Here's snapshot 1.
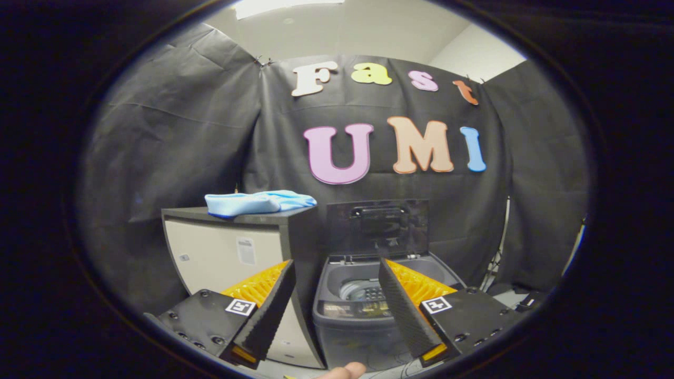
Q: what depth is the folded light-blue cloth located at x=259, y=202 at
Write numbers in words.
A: twenty-six centimetres
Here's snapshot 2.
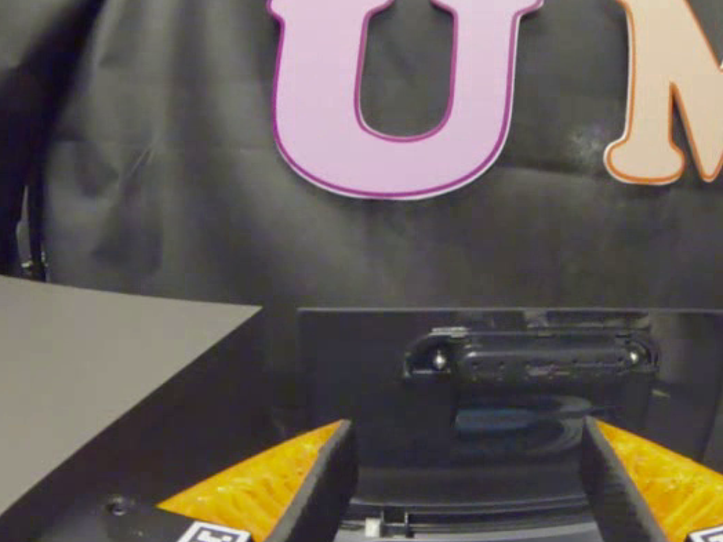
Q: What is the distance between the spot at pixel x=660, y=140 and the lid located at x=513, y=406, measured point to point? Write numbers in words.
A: thirty-six centimetres
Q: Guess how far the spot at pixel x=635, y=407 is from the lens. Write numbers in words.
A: twenty-nine centimetres
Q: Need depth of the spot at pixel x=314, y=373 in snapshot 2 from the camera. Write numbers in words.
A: thirty-two centimetres
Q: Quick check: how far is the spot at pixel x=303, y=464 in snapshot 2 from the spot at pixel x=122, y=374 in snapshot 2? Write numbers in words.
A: thirteen centimetres
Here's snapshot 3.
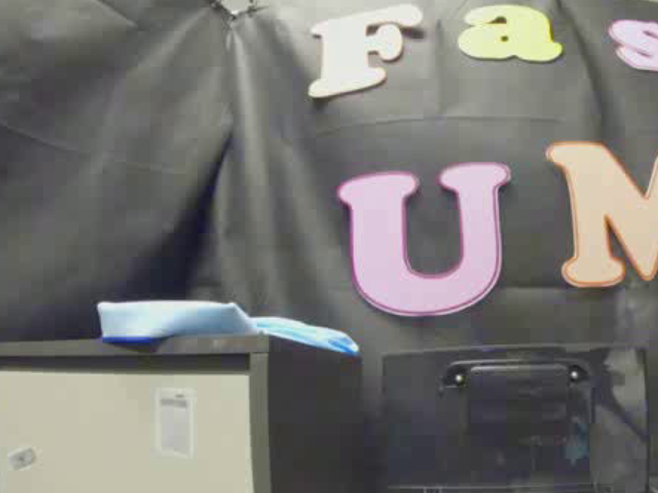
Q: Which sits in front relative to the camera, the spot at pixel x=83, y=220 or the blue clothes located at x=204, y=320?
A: the blue clothes located at x=204, y=320
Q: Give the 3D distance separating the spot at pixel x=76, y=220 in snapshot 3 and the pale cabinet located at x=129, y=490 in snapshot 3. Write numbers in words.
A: fifty-one centimetres
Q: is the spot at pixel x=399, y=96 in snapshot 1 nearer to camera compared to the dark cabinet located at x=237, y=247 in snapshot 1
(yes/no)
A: no
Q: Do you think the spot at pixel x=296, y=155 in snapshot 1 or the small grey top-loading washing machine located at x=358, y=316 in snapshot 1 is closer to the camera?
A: the small grey top-loading washing machine located at x=358, y=316 in snapshot 1
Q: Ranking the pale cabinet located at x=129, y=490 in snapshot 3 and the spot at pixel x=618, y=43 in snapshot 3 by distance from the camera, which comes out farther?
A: the spot at pixel x=618, y=43 in snapshot 3
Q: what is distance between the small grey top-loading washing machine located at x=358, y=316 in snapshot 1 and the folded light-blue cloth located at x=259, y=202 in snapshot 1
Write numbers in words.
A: thirty-one centimetres
